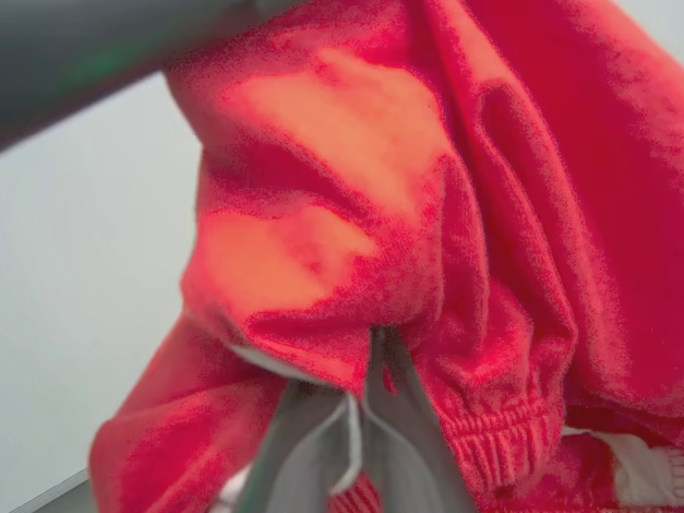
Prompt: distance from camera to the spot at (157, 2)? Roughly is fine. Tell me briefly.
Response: Its depth is about 80 mm.

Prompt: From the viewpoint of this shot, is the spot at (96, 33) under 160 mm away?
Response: Yes.

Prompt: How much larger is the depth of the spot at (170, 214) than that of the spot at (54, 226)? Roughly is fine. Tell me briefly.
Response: by 77 mm

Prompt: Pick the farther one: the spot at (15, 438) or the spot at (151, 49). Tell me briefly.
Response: The spot at (15, 438) is more distant.

